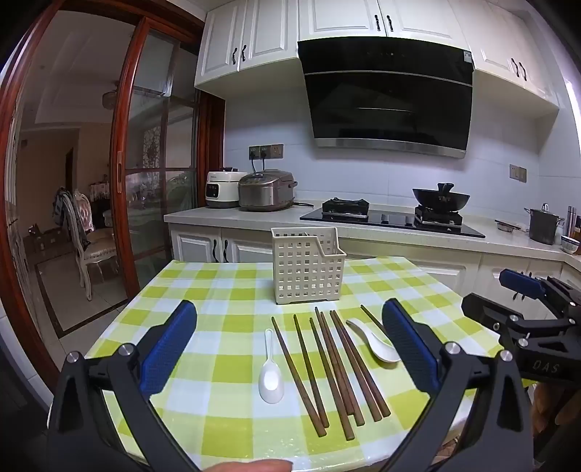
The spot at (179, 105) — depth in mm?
1216 millimeters.
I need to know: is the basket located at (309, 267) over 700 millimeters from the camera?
Nope.
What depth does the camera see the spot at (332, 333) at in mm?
362 millimeters.
